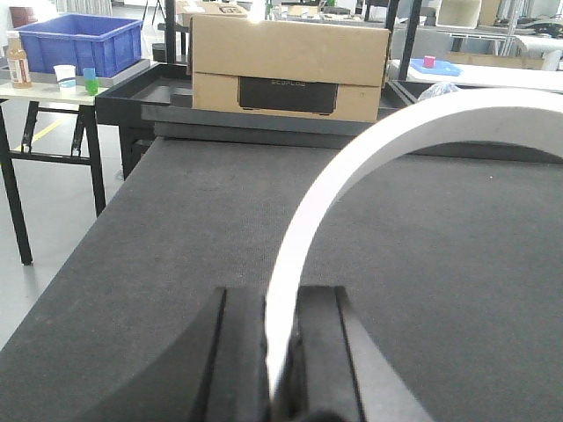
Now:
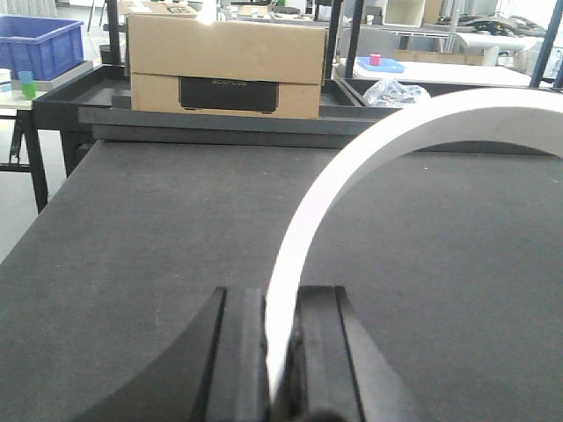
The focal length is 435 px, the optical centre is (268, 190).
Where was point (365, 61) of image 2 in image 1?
[419, 64]
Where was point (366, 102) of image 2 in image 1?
hidden
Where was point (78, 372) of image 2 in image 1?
hidden
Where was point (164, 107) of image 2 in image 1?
[223, 107]
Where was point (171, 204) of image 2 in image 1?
[231, 203]
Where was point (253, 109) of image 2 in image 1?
[311, 110]
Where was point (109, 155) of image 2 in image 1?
[169, 152]
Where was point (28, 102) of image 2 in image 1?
[91, 98]
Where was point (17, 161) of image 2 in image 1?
[78, 154]
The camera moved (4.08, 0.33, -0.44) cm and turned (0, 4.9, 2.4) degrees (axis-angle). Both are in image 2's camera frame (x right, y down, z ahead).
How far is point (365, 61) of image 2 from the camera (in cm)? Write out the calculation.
Match in image 1: (419, 64)
Lens distortion: small
With the camera's turn undone = (419, 64) rotated by (0, -4.9, -2.4) degrees = (373, 62)
Disparity in x = 373 - 365 = 8 px, too small to triangulate
Depth ~ 250.0 cm
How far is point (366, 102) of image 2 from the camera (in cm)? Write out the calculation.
Match in image 1: hidden, so can't triangulate
Depth ~ 173.2 cm
